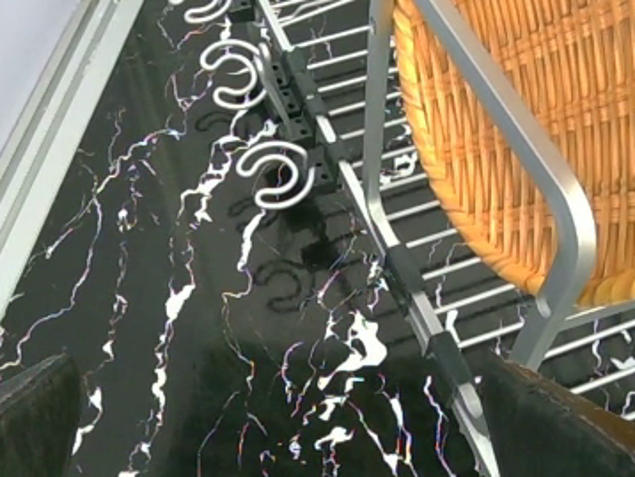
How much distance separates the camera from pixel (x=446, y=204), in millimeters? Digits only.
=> 293
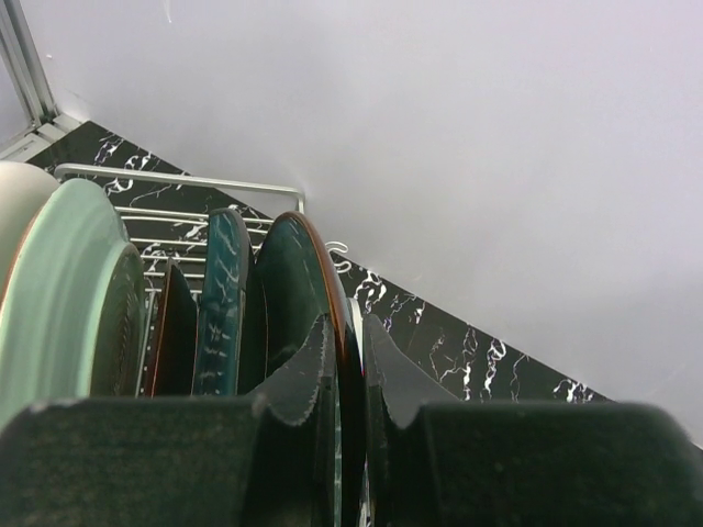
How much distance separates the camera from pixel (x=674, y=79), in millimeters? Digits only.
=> 338
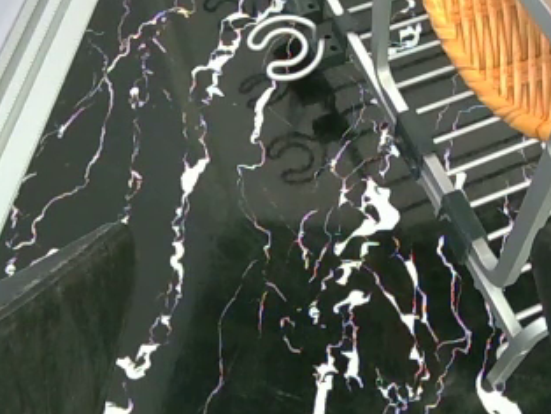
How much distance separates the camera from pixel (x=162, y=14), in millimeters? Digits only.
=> 530
